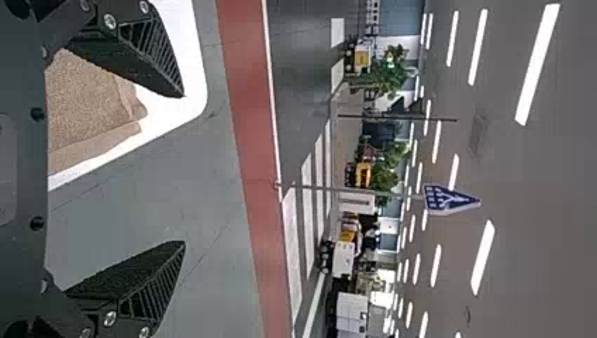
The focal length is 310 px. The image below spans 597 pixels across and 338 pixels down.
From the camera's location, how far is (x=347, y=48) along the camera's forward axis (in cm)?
849.0

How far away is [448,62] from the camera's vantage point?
25.246 ft

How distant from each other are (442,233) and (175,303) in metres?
6.695

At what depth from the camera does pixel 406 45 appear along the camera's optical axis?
45.903ft

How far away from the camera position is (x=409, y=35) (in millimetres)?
13780

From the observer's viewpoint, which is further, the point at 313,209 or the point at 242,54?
the point at 313,209

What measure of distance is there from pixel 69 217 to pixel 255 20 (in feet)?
6.865

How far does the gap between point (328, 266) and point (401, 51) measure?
7052mm

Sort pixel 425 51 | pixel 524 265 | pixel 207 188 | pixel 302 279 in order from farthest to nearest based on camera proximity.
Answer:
pixel 425 51, pixel 302 279, pixel 524 265, pixel 207 188

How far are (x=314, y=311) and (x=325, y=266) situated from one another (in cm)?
94.7

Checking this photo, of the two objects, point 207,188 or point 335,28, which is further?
point 335,28

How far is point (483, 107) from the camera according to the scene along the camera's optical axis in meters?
4.902

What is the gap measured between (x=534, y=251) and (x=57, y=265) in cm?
385.9

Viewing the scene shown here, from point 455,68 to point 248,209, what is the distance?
636.6 cm

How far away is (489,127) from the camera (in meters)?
4.600

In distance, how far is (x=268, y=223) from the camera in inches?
124.38

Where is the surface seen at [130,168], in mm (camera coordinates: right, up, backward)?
(-755, -2, -1328)

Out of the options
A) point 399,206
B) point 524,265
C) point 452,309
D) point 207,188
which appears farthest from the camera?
point 399,206

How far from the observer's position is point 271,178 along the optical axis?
316.9 centimetres

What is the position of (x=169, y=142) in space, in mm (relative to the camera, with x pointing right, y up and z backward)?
(-692, 129, -1580)

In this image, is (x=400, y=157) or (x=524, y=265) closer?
(x=524, y=265)

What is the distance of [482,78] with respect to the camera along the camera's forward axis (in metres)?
5.058

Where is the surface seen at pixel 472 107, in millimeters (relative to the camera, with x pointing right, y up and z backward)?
(3076, 1091, -5523)
